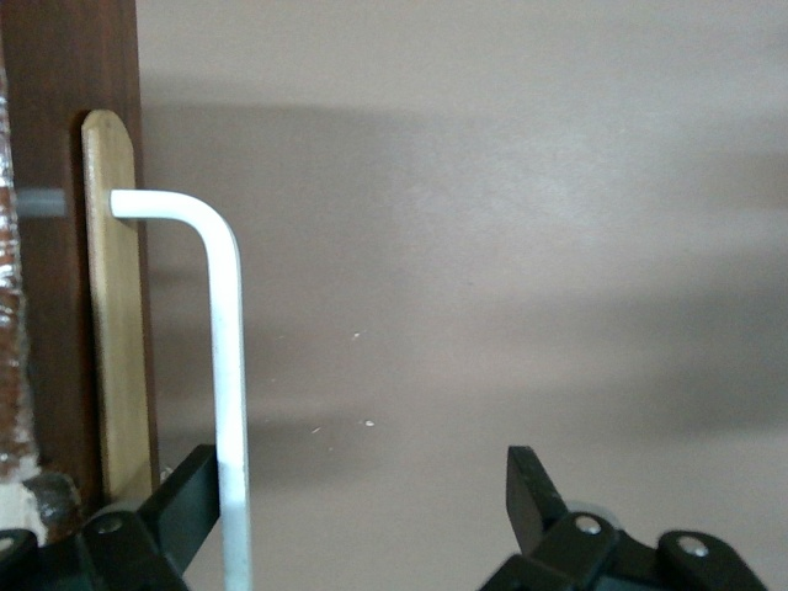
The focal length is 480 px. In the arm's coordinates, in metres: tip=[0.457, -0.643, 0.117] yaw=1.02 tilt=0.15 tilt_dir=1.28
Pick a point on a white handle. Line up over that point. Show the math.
White handle: pixel (129, 203)
Spot straight below the gripper: (351, 395)
Offset right in the image ≈ -0.065 m
Offset up in the image ≈ 0.092 m
Image right, in the arm's axes = (cos(yaw), sin(yaw)) = (cos(1.02), sin(1.02)) = (0.523, 0.852)
Image up, in the arm's axes = (-sin(yaw), cos(yaw)) = (-0.852, 0.523)
Move = offset right * image right + offset up * image up = -0.065 * (0.523, 0.852) + 0.092 * (-0.852, 0.523) = (-0.112, -0.007) m
New position = tip + move = (0.457, -0.643) + (-0.112, -0.007) = (0.345, -0.650) m
Length of the move = sqrt((-0.112)^2 + (-0.007)^2) = 0.112 m
Already lined up (within 0.02 m)? 0.112 >= 0.02, so no
